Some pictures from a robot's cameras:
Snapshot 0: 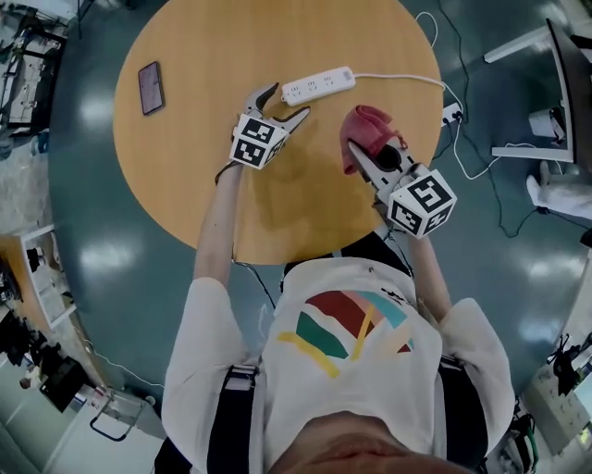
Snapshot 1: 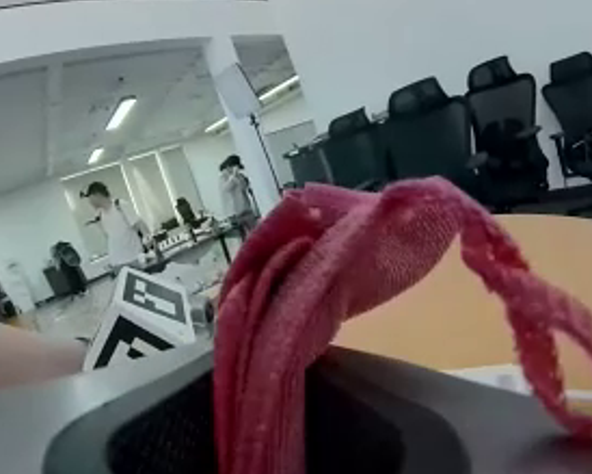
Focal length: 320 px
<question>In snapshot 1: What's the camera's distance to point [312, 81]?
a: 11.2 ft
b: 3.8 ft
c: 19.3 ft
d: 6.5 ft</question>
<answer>a</answer>
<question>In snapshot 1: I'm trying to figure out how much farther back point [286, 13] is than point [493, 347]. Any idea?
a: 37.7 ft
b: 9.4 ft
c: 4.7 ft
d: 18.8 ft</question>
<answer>b</answer>
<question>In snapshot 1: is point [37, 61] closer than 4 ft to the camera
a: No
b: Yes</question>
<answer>a</answer>
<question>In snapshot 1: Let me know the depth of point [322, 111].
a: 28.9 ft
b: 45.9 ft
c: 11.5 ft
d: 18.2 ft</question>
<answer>c</answer>
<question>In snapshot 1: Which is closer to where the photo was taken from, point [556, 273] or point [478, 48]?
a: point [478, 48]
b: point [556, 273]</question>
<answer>b</answer>
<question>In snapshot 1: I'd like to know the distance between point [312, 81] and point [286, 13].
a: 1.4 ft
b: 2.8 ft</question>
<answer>b</answer>
